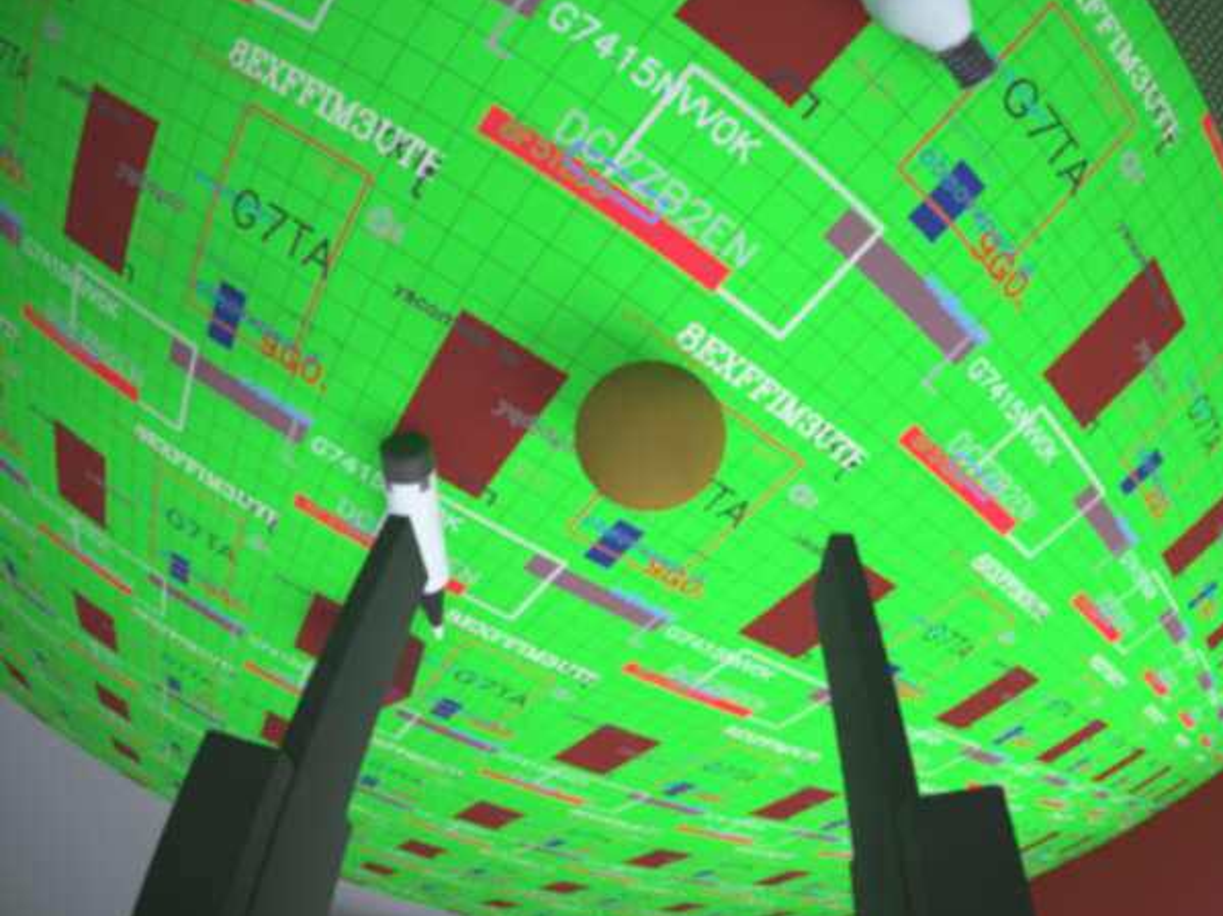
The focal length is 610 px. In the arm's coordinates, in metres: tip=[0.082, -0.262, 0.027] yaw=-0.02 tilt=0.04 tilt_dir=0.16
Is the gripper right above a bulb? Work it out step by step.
Bulb: at (929, 13)
Where the gripper would land: (619, 498)
Offset right in the picture ≈ 0.064 m
Offset up in the picture ≈ 0.116 m
Picture right, in the arm's axes = (cos(yaw), sin(yaw)) = (cos(-0.02), sin(-0.02)) = (1.000, -0.020)
Picture up, in the arm's axes = (-sin(yaw), cos(yaw)) = (0.020, 1.000)
Move = offset right · picture right + offset up · picture up = 0.064 · (1.000, -0.020) + 0.116 · (0.020, 1.000) = (0.066, 0.115) m
New position = tip + move = (0.082, -0.262) + (0.066, 0.115) = (0.148, -0.147) m
Length of the move = √(0.066² + 0.115²) = 0.133 m
Lined up (within 0.02 m)? 0.133 ≥ 0.02, so no
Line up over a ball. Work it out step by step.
Ball: at (649, 436)
Where the gripper would land: (619, 498)
Offset right in the picture ≈ 0.007 m
Offset up in the picture ≈ 0.018 m
Picture right, in the arm's axes = (cos(yaw), sin(yaw)) = (cos(-0.02), sin(-0.02)) = (1.000, -0.020)
Picture up, in the arm's axes = (-sin(yaw), cos(yaw)) = (0.020, 1.000)
Move = offset right · picture right + offset up · picture up = 0.007 · (1.000, -0.020) + 0.018 · (0.020, 1.000) = (0.007, 0.018) m
New position = tip + move = (0.082, -0.262) + (0.007, 0.018) = (0.089, -0.244) m
Length of the move = √(0.007² + 0.018²) = 0.019 m
Lined up already (within 0.02 m)? 0.019 < 0.02, so yes
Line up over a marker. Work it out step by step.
Marker: at (422, 501)
Where the gripper would land: (619, 498)
Offset right in the picture ≈ -0.063 m
Offset up in the picture ≈ -0.022 m
Picture right, in the arm's axes = (cos(yaw), sin(yaw)) = (cos(-0.02), sin(-0.02)) = (1.000, -0.020)
Picture up, in the arm's axes = (-sin(yaw), cos(yaw)) = (0.020, 1.000)
Move = offset right · picture right + offset up · picture up = -0.063 · (1.000, -0.020) + (-0.022) · (0.020, 1.000) = (-0.063, -0.021) m
New position = tip + move = (0.082, -0.262) + (-0.063, -0.021) = (0.019, -0.283) m
Length of the move = √((-0.063)² + (-0.021)²) = 0.066 m
Lined up already (within 0.02 m)? 0.066 ≥ 0.02, so no
